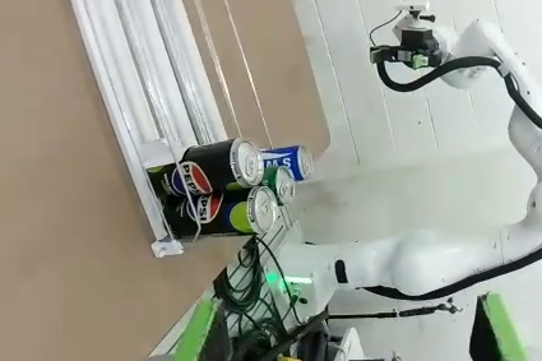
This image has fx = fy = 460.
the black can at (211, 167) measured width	5 cm
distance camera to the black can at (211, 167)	50 cm
